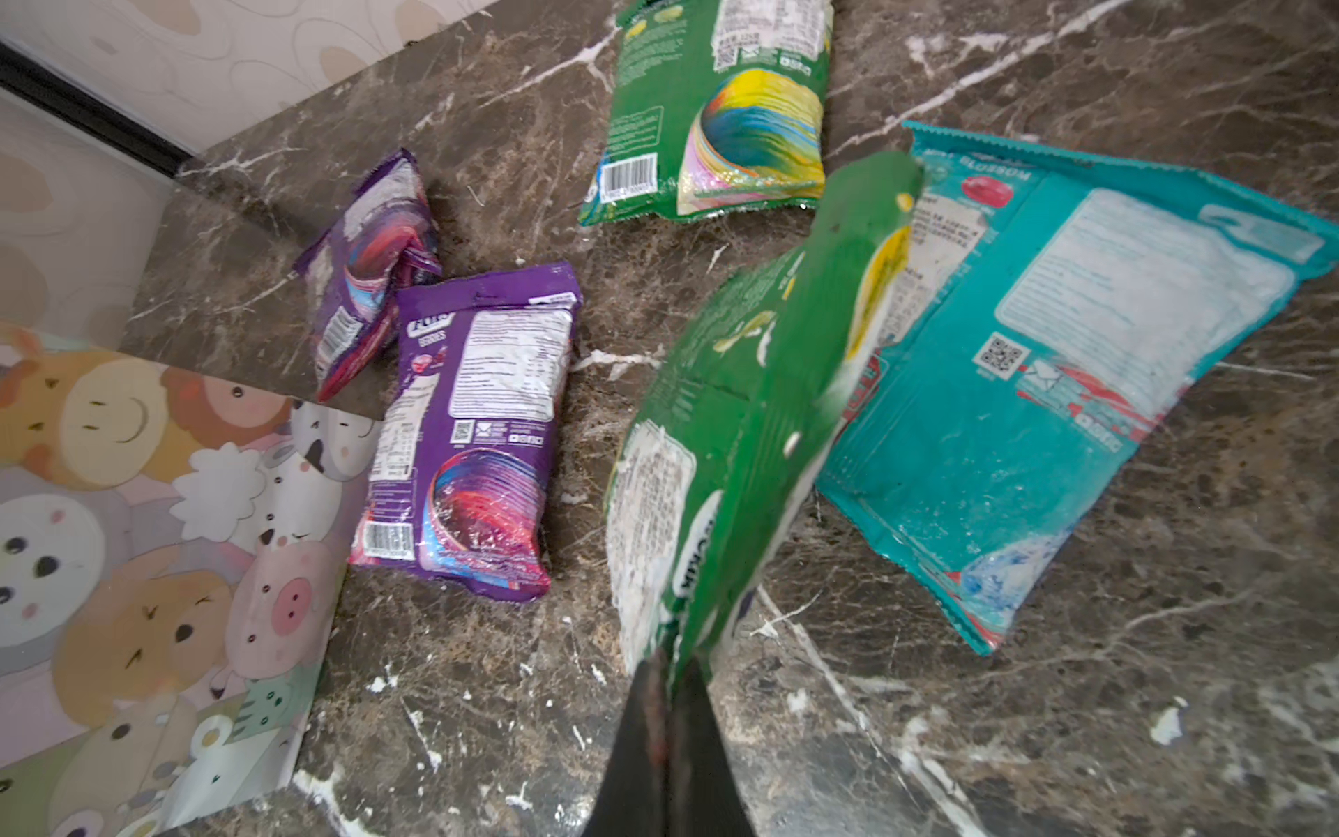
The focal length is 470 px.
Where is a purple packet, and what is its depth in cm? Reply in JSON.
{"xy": [457, 480], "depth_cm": 23.7}
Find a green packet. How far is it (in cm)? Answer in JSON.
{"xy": [722, 65], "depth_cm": 23.8}
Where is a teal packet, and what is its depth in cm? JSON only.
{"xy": [1090, 274], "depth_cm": 15.2}
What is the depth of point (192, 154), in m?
0.615
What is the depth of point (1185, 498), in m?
0.157
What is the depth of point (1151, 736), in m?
0.147
